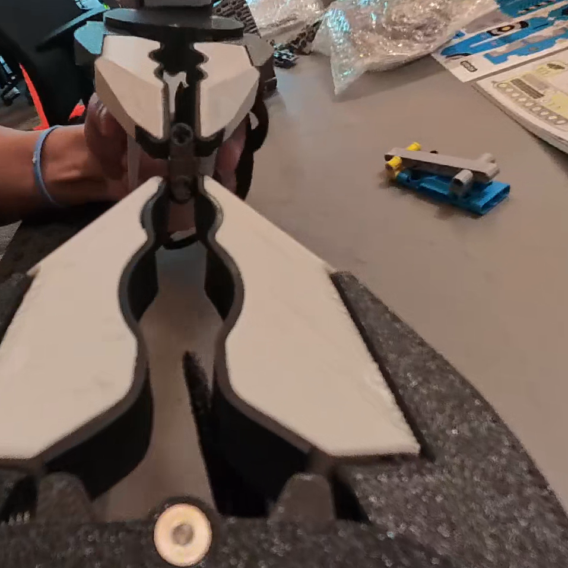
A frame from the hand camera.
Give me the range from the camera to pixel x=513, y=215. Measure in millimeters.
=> 278mm
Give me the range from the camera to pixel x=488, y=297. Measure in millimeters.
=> 248mm
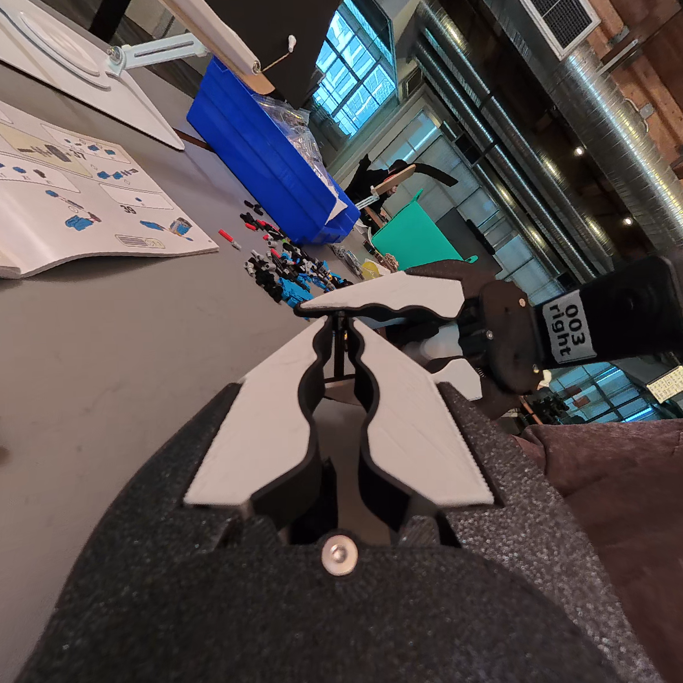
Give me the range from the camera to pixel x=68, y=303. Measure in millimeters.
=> 168mm
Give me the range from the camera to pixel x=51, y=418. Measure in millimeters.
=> 130mm
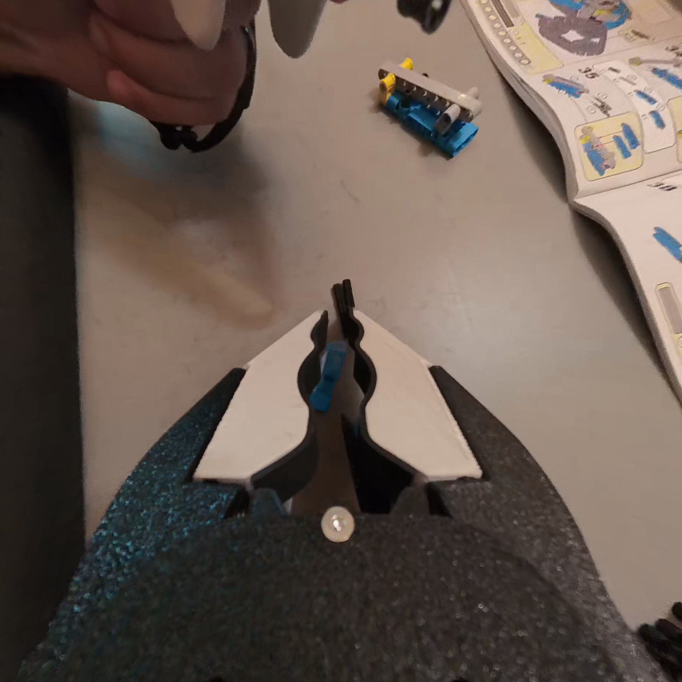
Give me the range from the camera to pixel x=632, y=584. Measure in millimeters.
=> 128mm
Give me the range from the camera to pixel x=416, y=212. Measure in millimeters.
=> 172mm
